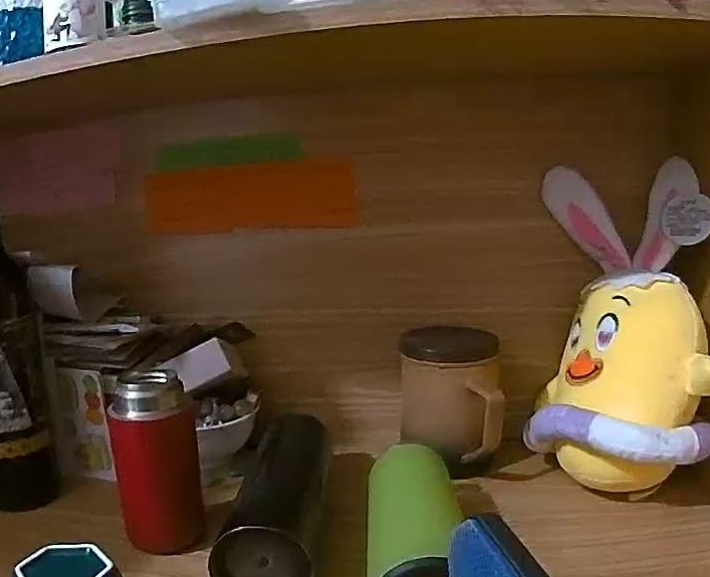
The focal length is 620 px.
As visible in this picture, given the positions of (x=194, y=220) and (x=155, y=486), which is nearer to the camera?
(x=155, y=486)

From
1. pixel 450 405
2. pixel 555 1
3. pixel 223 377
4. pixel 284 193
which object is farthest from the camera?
pixel 284 193

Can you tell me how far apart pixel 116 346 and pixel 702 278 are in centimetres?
52.0

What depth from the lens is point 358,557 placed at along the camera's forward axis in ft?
1.334

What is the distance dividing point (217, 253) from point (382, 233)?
16.2 cm

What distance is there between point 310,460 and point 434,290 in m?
0.219

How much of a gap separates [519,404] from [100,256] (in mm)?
455

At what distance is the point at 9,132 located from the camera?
0.580m

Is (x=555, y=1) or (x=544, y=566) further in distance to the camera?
(x=544, y=566)

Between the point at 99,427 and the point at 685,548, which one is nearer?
the point at 685,548

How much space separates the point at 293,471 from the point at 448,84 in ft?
1.213

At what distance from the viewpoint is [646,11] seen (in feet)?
1.081

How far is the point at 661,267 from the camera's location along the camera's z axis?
1.604ft

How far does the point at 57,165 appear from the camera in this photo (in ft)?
1.946

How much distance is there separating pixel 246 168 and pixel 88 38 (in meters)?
0.219

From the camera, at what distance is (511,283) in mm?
584

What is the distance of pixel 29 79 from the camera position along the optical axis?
36.8 cm

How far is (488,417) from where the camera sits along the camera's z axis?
0.477 meters

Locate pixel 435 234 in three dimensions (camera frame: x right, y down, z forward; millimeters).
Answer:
(77, -51, 582)

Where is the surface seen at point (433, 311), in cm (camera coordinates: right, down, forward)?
(7.6, 2.1, 59.3)

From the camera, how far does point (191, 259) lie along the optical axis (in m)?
0.600

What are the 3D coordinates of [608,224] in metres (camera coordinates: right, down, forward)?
(0.233, -0.060, 0.529)

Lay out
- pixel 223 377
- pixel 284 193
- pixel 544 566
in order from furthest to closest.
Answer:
pixel 284 193
pixel 223 377
pixel 544 566
